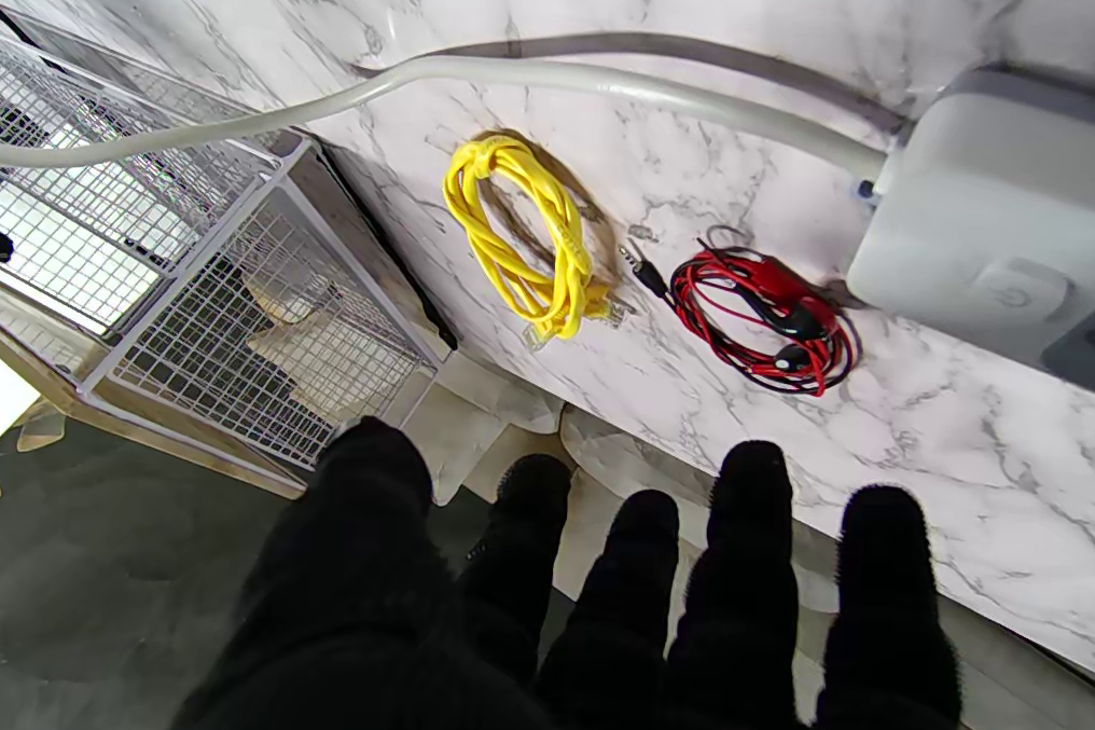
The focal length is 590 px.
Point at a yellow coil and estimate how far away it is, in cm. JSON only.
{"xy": [554, 299], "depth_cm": 26.4}
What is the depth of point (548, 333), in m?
0.284
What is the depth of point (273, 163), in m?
0.317
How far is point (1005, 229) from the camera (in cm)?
11.0
